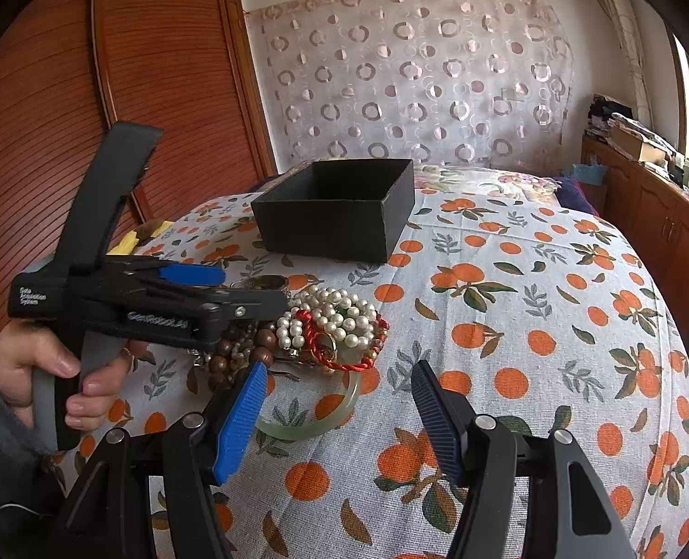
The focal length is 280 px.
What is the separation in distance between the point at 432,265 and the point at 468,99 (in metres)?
1.970

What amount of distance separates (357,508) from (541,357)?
0.135 m

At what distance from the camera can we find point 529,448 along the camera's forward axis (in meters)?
0.059

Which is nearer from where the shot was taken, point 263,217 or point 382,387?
point 382,387

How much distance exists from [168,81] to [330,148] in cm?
152.5

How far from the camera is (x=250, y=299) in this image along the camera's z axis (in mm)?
148

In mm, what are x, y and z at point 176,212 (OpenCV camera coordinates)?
(-631, -261, 914)

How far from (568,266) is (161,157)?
1138 mm

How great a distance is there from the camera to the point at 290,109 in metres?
1.983

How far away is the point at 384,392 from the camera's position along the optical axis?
14.3 centimetres

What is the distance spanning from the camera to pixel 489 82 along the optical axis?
1.393 metres

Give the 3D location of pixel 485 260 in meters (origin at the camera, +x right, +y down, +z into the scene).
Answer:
(0.121, -0.017, 0.221)

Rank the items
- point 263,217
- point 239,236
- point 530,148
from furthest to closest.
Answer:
point 530,148 > point 239,236 > point 263,217

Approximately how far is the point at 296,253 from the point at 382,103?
1.985m

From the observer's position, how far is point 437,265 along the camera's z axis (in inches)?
8.87

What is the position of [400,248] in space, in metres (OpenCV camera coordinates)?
(0.050, -0.029, 0.253)

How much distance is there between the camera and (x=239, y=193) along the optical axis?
4.099ft

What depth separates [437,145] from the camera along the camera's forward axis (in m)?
1.838

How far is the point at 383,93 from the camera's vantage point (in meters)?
1.714

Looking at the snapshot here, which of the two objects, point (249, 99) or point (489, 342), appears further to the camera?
point (249, 99)

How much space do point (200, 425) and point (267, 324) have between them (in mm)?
105

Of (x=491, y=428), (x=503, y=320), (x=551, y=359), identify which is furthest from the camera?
(x=503, y=320)

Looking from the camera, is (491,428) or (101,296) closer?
(491,428)
